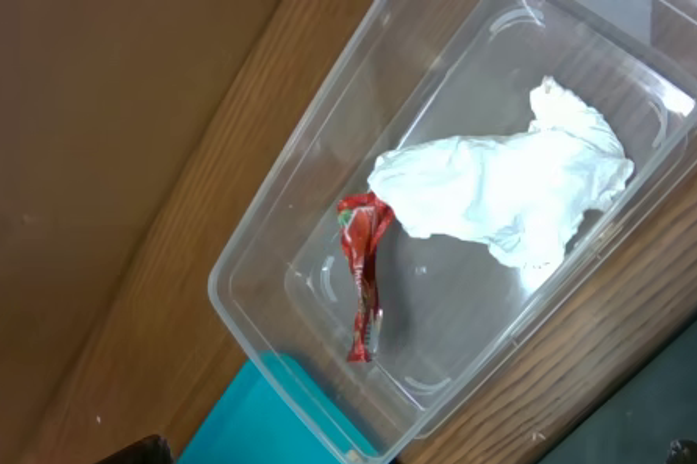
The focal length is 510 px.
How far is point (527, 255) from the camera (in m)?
0.347
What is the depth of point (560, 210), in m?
0.320
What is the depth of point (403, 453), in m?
0.422
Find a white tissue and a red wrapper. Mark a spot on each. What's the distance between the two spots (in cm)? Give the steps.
White tissue: pixel (502, 192), depth ~ 33.6 cm
Red wrapper: pixel (363, 211), depth ~ 39.8 cm
Difference across the image ~ 9.8 cm
Depth difference = 39.8 - 33.6 = 6.2 cm
Distance = sqrt(difference across the image**2 + depth difference**2) = sqrt(9.8**2 + 6.2**2) = 11.6 cm
